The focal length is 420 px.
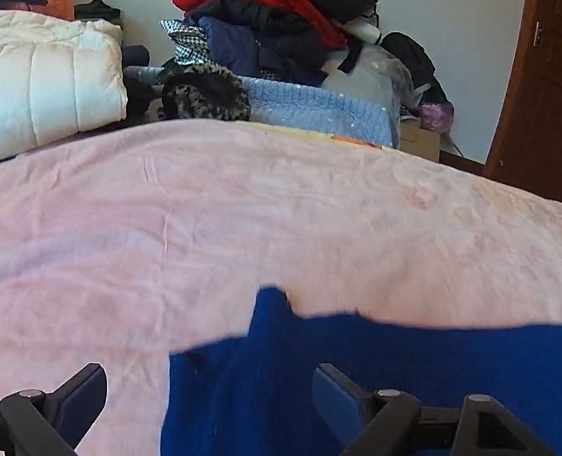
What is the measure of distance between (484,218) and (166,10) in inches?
90.22

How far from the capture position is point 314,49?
4.991 ft

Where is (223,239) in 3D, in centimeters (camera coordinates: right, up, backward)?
(-4.7, -0.9, -34.6)

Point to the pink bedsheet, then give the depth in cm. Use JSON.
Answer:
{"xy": [104, 246], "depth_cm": 31.1}

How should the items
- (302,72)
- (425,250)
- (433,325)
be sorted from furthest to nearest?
(302,72)
(425,250)
(433,325)

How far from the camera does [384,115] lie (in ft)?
2.632

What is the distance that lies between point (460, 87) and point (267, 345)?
2.230m

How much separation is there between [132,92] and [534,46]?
7.161 feet

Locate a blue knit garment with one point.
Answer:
(466, 391)

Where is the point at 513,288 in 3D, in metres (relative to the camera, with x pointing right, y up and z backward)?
(0.235, -0.053, -0.368)

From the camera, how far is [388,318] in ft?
0.994

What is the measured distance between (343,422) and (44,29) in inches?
26.71

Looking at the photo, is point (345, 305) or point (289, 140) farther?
point (289, 140)

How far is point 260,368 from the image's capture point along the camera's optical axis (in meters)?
0.231

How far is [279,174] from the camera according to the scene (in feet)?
1.529

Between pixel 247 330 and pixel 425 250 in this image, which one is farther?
pixel 425 250

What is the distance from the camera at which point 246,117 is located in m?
0.663

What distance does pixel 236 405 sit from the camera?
205 millimetres

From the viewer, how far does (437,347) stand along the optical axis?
0.278 m

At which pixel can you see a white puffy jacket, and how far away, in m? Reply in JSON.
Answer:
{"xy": [32, 79], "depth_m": 0.443}
